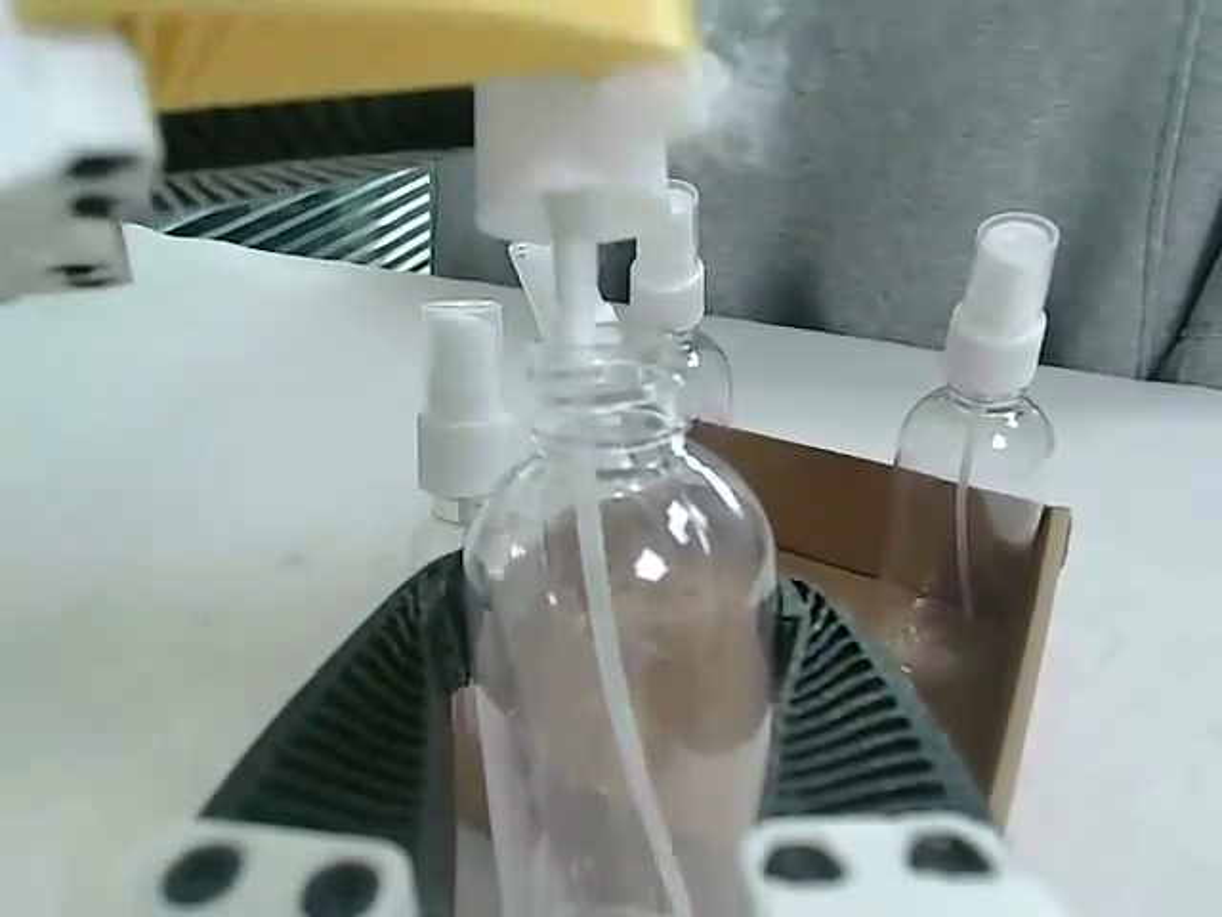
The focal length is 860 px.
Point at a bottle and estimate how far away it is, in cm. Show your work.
Location: (621, 554)
Opposite edges: (472, 621), (770, 621)
Apparent span = 770 − 472 = 298 px
True span ≈ 4.1 cm
Depth = focal length × true span / apparent span = 860 × 4.1 / 298 = 11.8 cm
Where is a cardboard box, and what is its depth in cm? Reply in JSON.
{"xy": [825, 501], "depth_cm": 30.8}
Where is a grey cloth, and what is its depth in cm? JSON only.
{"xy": [888, 123], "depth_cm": 41.1}
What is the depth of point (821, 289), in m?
0.477
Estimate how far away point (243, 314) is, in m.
0.518
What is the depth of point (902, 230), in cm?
43.9
